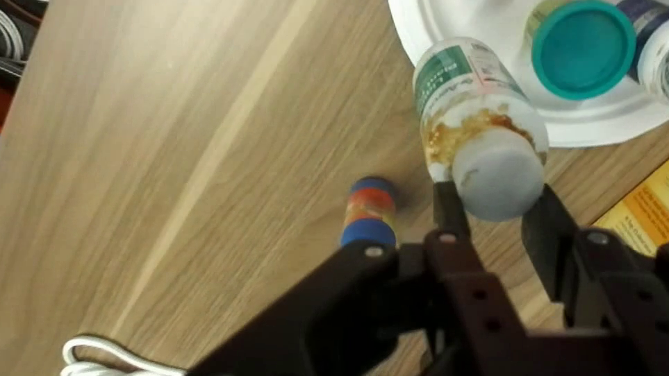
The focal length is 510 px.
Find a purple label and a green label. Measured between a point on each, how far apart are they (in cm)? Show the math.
Purple label: at (647, 13), depth ≈ 26.1 cm
Green label: at (447, 65), depth ≈ 20.1 cm
Offset in the image plane ≈ 11.4 cm
Depth offset = 26.1 - 20.1 = 6.0 cm
Distance = sqrt(offset in the image plane^2 + depth offset^2) = sqrt(11.4^2 + 6.0^2) = 12.9 cm
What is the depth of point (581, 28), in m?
0.256
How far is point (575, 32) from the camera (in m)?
0.257
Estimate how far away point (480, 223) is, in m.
0.373
